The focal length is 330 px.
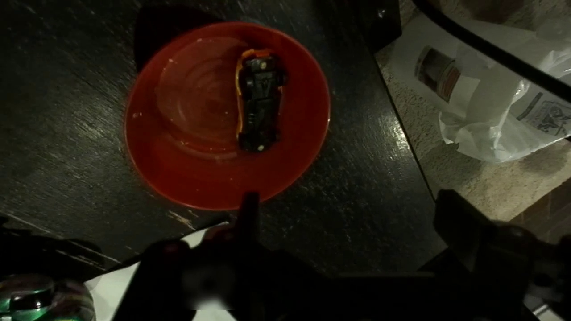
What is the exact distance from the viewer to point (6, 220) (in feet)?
0.727

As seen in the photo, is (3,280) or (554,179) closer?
(3,280)

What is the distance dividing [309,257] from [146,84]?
254 mm

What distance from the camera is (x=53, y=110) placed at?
0.194 meters

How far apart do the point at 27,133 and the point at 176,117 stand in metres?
0.085

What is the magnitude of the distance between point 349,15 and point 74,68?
175 mm

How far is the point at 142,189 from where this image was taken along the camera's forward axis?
24.5 centimetres

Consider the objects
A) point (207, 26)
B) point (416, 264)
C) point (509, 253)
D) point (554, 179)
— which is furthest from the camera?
point (554, 179)

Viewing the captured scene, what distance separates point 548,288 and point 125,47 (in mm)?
226

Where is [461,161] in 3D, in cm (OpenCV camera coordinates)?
(55.5, -0.1, 104.5)

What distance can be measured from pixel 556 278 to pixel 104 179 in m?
0.252

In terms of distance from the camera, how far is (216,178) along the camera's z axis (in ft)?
0.771

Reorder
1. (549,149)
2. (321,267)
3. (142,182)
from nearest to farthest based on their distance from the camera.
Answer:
(142,182), (321,267), (549,149)

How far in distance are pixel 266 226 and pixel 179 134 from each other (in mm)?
131

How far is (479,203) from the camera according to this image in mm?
1237

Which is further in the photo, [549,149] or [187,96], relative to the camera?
[549,149]

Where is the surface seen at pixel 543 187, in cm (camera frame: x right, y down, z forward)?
(106.2, 10.8, 136.1)

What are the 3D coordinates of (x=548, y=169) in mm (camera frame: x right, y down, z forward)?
(1026, 30, 1290)

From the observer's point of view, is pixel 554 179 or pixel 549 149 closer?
pixel 549 149

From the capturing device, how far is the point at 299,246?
348 mm

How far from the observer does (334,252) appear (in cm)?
37.7

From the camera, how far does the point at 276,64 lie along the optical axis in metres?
0.209

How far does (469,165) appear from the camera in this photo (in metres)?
1.076
